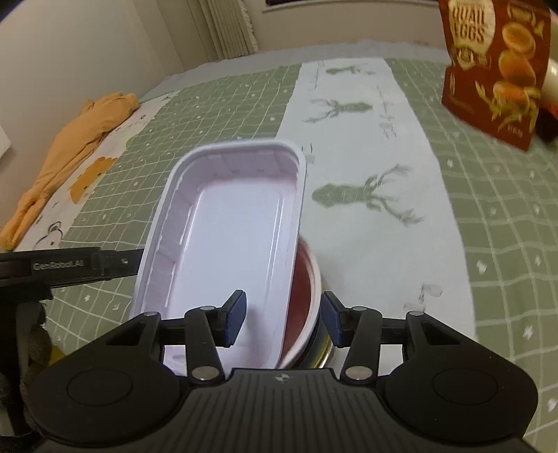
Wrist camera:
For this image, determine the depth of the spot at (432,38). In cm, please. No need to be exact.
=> About 130 cm.
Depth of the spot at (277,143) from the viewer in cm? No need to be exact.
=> Its depth is about 17 cm.
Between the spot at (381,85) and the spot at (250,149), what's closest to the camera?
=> The spot at (250,149) is closer to the camera.
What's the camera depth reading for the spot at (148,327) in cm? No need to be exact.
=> It's 7 cm away.
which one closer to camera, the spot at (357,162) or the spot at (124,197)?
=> Pretty sure it's the spot at (357,162).
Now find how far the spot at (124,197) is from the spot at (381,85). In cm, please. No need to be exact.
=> Best guess: 71 cm.
